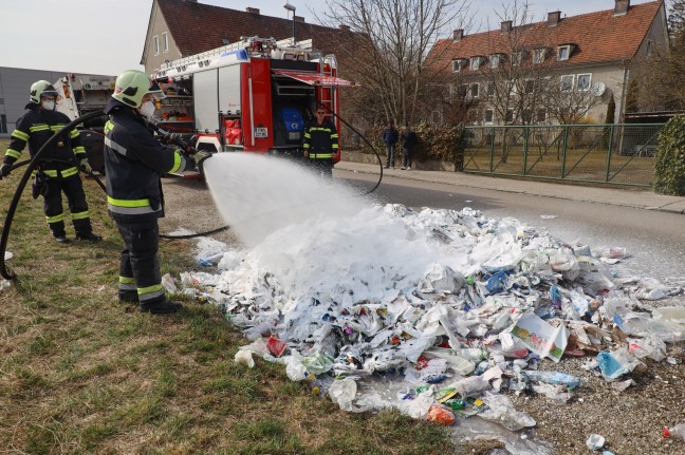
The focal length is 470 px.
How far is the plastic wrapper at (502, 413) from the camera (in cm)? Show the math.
Endpoints: (481, 398), (535, 422)
Real size ~ 34.1 cm
Size in pixels = sqrt((535 - 481)**2 + (422 - 398)**2) = 59 px
Depth = focal length * real size / size in pixels = 470 * 34.1 / 59 = 271.6 cm
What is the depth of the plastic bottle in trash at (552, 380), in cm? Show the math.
Endpoints: (524, 372), (580, 383)
Real size ~ 37.4 cm
Size in pixels = sqrt((580 - 524)**2 + (383 - 372)**2) = 57 px
Depth = focal length * real size / size in pixels = 470 * 37.4 / 57 = 308.4 cm
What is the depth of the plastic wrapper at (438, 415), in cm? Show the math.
Endpoints: (427, 412), (455, 421)
Real size ~ 16.6 cm
Size in pixels = sqrt((455 - 427)**2 + (421 - 412)**2) = 29 px
Depth = focal length * real size / size in pixels = 470 * 16.6 / 29 = 269.0 cm
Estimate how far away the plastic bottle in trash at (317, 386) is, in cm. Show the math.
Endpoints: (305, 383), (330, 383)
Real size ~ 15.9 cm
Size in pixels = 330 - 305 = 25 px
Depth = focal length * real size / size in pixels = 470 * 15.9 / 25 = 298.9 cm
